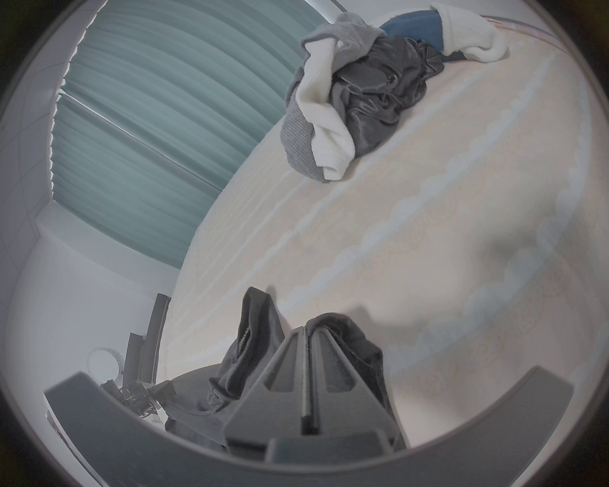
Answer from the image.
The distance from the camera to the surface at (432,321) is 6.9 centimeters.
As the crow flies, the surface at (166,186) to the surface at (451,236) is 196.9 centimeters.
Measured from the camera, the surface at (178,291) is 76.7 centimeters away.
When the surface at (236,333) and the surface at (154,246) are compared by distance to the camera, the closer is the surface at (236,333).
